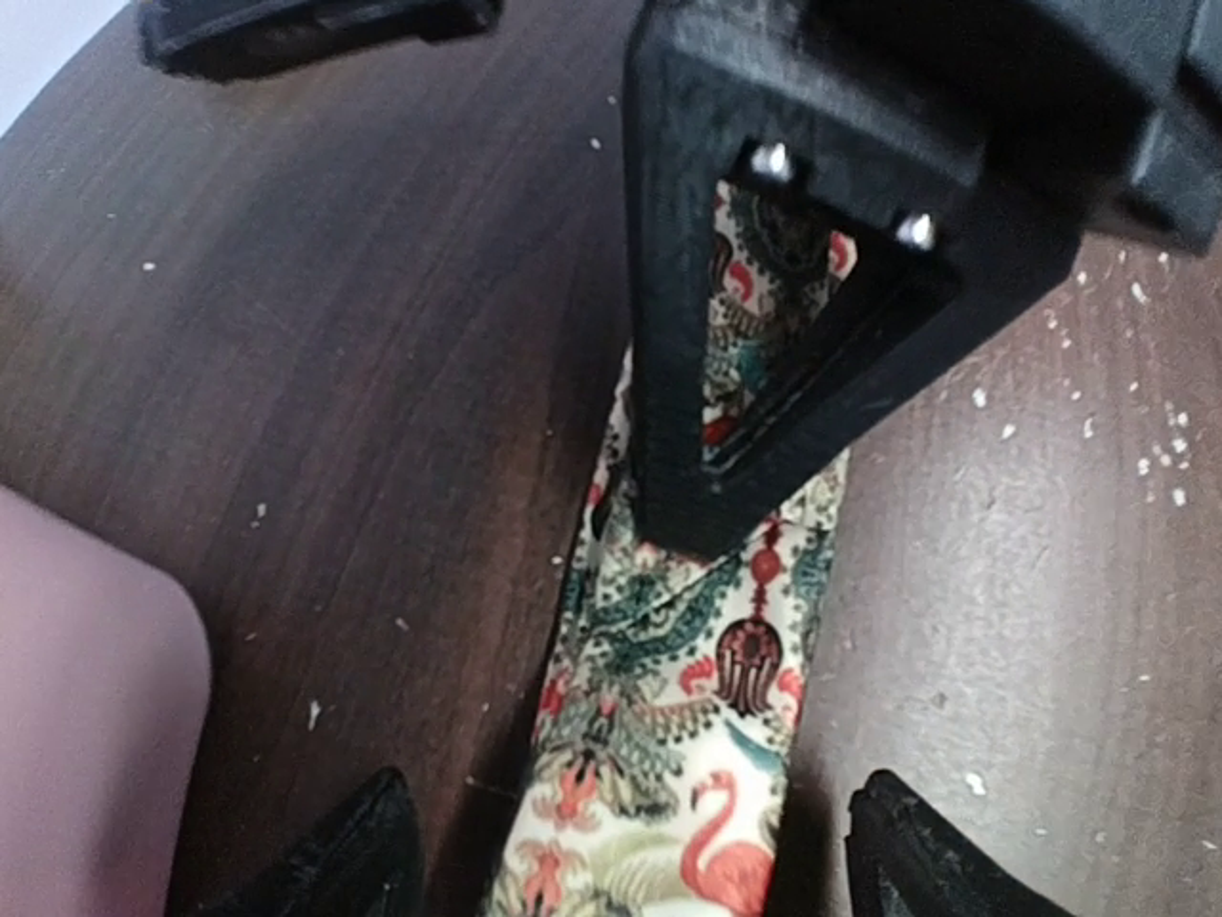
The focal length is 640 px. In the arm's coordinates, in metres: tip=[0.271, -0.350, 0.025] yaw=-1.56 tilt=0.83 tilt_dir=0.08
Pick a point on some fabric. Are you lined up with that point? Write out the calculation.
Fabric: pixel (680, 658)
Spot straight below the gripper: (634, 811)
Error right in the picture ≈ 0.007 m
Error up in the picture ≈ 0.025 m
Picture right, in the arm's axes = (cos(yaw), sin(yaw)) = (cos(-1.56), sin(-1.56)) = (0.011, -1.000)
Picture up, in the arm's axes = (-sin(yaw), cos(yaw)) = (1.000, 0.011)
Move = error right × picture right + error up × picture up = 0.007 × (0.011, -1.000) + 0.025 × (1.000, 0.011) = (0.025, -0.007) m
New position = tip + move = (0.271, -0.350) + (0.025, -0.007) = (0.296, -0.357) m
Distance to move = √(0.025² + (-0.007)²) = 0.026 m
Lined up (within 0.02 m)? 0.026 ≥ 0.02, so no
